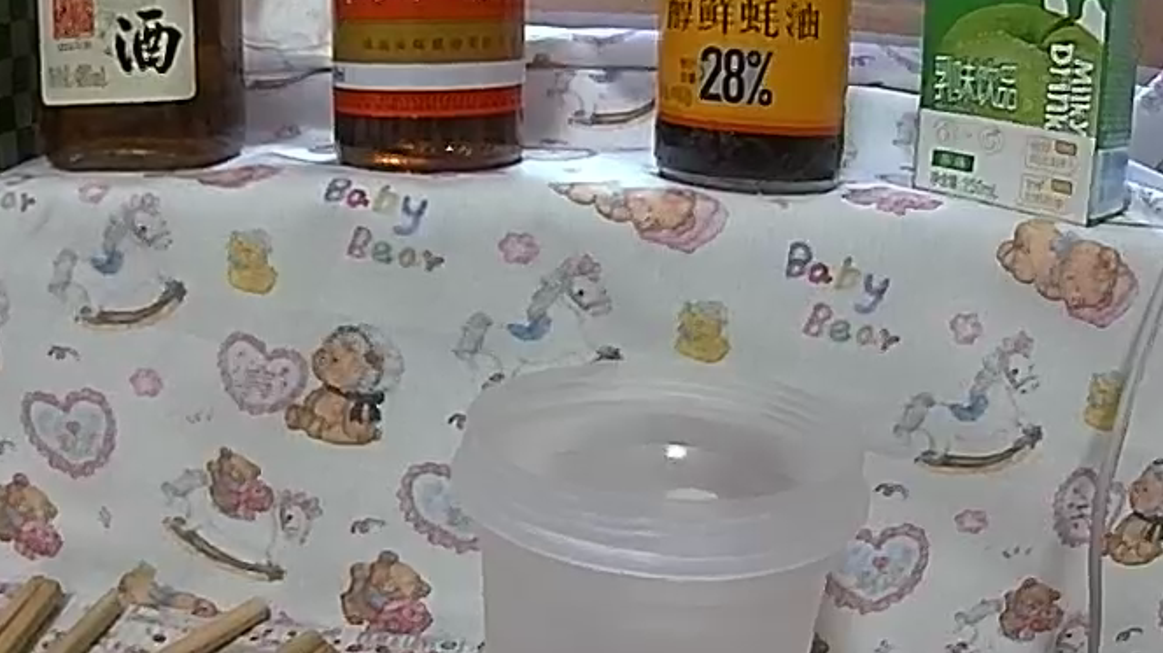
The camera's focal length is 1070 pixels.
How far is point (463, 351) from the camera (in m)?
0.310
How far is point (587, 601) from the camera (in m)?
0.213
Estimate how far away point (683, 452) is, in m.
0.249
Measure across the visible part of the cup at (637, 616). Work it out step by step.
True size ~ 7.4 cm
Edges: (481, 594), (811, 641)
Size in pixels = sqrt((811 - 481)**2 + (641 - 594)**2) = 333 px
